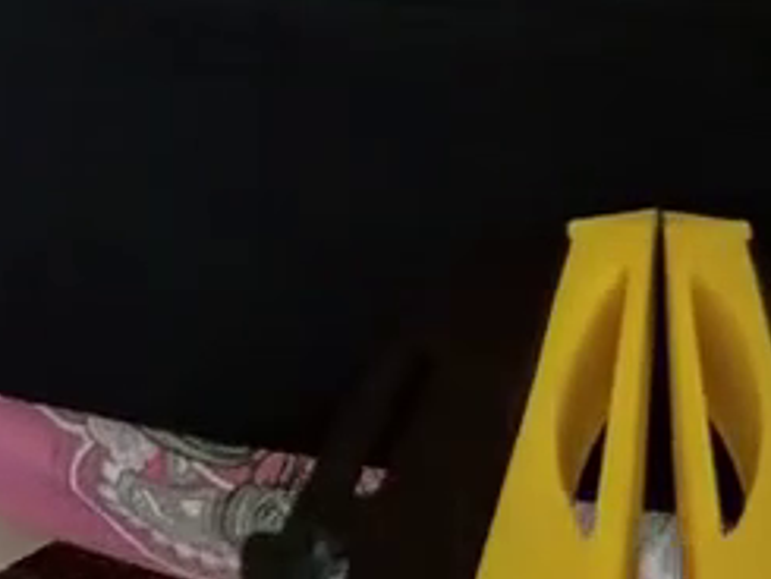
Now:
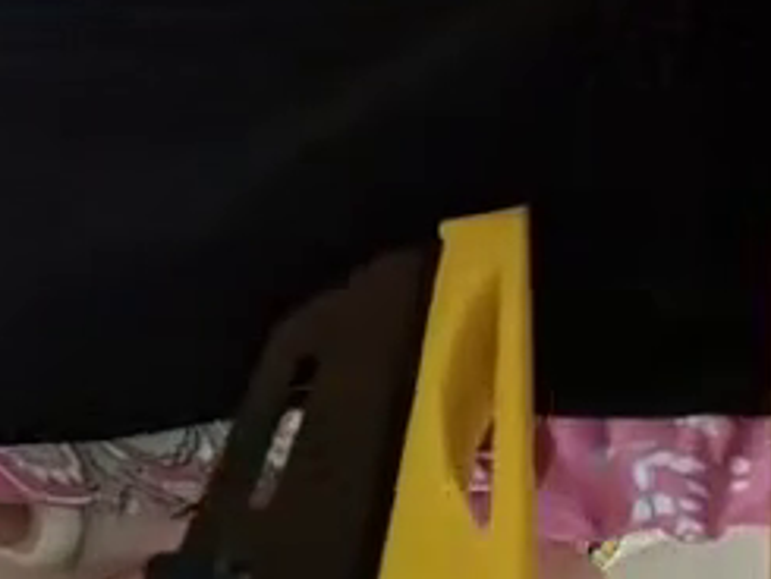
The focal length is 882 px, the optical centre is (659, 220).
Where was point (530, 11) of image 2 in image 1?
out of view
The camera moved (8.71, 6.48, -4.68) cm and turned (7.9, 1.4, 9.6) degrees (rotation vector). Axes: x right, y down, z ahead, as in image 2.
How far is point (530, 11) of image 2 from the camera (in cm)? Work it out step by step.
Same point in image 1: out of view, so can't triangulate
Depth: about 22.9 cm
